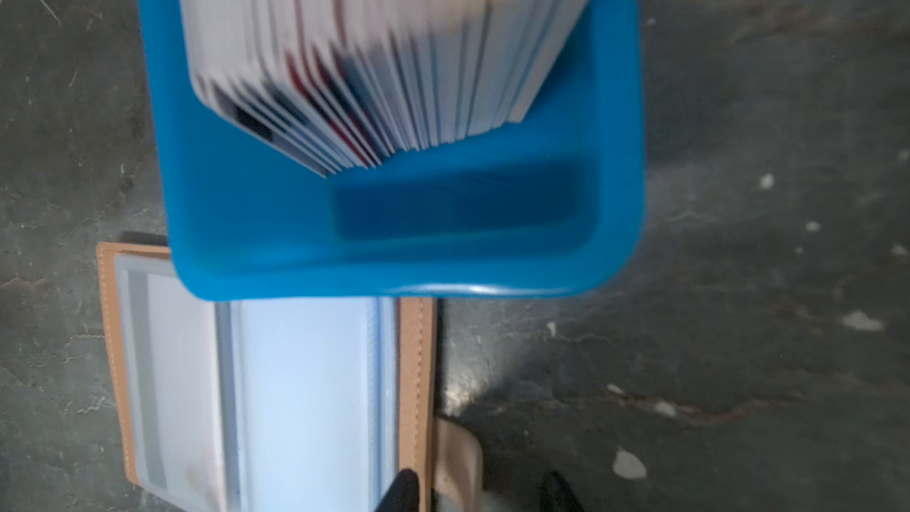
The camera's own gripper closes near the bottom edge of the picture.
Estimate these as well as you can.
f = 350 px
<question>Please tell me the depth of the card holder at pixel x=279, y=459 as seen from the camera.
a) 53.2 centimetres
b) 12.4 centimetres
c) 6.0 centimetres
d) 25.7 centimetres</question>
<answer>b) 12.4 centimetres</answer>
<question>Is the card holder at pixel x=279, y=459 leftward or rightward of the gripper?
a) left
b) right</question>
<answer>a) left</answer>
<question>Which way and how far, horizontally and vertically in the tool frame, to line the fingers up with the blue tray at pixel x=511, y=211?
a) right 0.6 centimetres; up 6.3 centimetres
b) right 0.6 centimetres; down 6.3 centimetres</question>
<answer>a) right 0.6 centimetres; up 6.3 centimetres</answer>
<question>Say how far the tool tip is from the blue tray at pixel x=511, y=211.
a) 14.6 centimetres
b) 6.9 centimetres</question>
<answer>b) 6.9 centimetres</answer>
